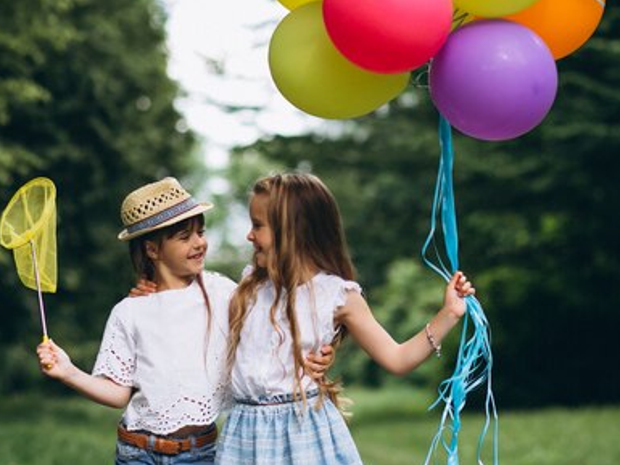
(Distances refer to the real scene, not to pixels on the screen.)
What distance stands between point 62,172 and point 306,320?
1402 centimetres

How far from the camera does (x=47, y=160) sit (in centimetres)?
1672

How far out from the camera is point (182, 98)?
19058mm

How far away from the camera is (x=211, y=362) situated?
413cm

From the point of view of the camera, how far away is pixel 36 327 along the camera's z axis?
17.9 meters

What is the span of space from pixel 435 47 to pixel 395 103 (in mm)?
14916

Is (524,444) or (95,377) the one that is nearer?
(95,377)

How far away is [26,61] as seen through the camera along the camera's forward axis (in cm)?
1544

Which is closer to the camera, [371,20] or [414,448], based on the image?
[371,20]

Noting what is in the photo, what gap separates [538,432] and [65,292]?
8.57 metres

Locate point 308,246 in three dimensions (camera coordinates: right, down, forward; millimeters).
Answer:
(-6, 51, 4045)

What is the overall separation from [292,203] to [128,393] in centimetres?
93

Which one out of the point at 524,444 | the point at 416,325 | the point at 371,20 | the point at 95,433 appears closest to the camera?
the point at 371,20

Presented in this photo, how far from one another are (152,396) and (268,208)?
0.80m

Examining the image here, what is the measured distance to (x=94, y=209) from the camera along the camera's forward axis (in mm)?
18129

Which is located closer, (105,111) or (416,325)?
(105,111)

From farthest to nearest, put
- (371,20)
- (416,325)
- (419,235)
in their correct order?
(416,325) → (419,235) → (371,20)

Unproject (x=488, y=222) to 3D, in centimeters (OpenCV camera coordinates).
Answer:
(260, -14, 1672)

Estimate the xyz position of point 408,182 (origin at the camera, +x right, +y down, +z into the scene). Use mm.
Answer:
(1501, -764, 17526)

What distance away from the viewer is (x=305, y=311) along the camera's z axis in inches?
156

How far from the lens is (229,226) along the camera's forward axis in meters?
58.1

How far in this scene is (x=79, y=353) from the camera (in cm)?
1942

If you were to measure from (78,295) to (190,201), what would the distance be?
15.0 m
